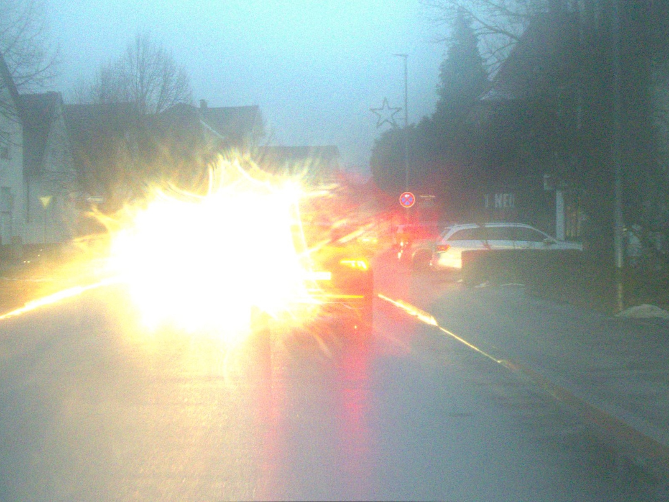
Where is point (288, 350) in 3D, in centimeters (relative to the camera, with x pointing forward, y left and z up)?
(2005, 64, -138)

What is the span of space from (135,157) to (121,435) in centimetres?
5808

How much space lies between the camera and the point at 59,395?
13060 millimetres

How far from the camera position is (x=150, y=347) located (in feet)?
59.0

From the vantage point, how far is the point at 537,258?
34.1 metres

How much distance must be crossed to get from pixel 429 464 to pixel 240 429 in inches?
75.8

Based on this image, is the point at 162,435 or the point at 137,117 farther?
the point at 137,117

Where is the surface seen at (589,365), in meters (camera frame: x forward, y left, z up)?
(14.86, -2.64, -1.18)

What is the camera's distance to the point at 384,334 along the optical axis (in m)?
20.0

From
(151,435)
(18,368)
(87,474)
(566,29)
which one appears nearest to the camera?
(87,474)

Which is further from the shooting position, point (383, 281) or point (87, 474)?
point (383, 281)

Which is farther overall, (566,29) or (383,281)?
(566,29)

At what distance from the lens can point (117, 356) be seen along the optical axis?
17.4 metres

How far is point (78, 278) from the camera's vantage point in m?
42.7

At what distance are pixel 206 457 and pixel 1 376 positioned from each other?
605 cm

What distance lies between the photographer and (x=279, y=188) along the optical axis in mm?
19787

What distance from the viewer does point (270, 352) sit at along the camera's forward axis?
2002 centimetres

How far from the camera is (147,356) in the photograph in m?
17.3

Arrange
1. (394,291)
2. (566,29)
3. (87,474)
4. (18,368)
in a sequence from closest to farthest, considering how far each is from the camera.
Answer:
1. (87,474)
2. (18,368)
3. (394,291)
4. (566,29)

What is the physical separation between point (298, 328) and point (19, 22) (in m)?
14.4

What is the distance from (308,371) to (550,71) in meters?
7.00

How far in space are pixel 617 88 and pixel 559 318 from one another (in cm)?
390

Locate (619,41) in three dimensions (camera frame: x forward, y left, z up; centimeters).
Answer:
(2338, -464, 340)
